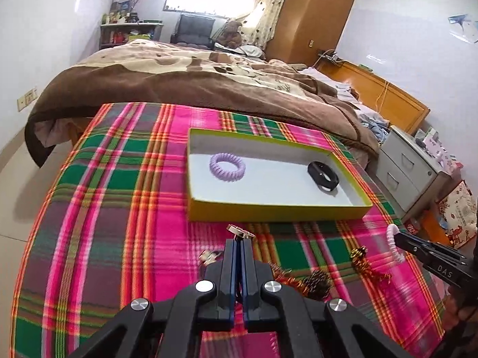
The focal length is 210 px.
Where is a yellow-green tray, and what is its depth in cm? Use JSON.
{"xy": [276, 209], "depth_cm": 23.3}
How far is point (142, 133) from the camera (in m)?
0.32
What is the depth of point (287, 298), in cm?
6.8
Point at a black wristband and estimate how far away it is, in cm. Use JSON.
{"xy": [323, 177], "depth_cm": 33.0}
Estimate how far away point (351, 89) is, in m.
1.58
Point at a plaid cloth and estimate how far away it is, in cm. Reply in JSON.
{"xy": [116, 211], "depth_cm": 19.9}
